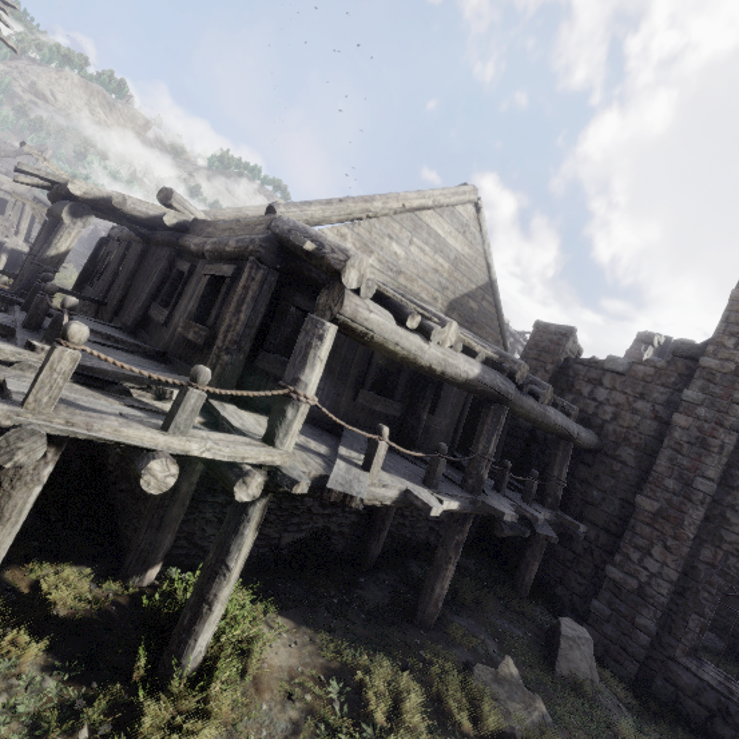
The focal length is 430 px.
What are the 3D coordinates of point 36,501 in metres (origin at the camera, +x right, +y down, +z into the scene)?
(-5.17, 2.04, 6.48)

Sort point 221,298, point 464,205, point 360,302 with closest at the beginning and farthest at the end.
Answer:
point 360,302 < point 221,298 < point 464,205

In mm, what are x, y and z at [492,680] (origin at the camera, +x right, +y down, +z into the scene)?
(1870, 4759, 6665)

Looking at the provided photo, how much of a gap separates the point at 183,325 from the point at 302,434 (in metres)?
3.07

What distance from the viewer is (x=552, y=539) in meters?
9.67

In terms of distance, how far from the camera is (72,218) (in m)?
8.84

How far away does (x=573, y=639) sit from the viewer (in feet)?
27.7

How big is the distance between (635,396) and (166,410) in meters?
12.4

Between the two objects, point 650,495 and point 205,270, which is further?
point 650,495

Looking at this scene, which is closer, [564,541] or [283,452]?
[283,452]

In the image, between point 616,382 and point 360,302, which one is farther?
point 616,382

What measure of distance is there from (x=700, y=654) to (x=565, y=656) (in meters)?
10.9

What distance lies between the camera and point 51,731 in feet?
13.1

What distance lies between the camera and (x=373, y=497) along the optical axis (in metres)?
6.05

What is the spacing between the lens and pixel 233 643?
18.0ft

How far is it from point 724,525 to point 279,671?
35.1ft

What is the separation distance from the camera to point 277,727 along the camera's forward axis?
16.3 feet

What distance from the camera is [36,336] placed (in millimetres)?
5963

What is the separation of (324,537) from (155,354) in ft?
16.2

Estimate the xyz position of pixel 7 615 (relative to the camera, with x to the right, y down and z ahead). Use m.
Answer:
(-4.15, 2.80, 4.77)

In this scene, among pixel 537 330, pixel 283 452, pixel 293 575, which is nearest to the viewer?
pixel 283 452

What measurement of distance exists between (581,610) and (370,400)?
8.69 meters

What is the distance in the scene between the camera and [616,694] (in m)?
8.98
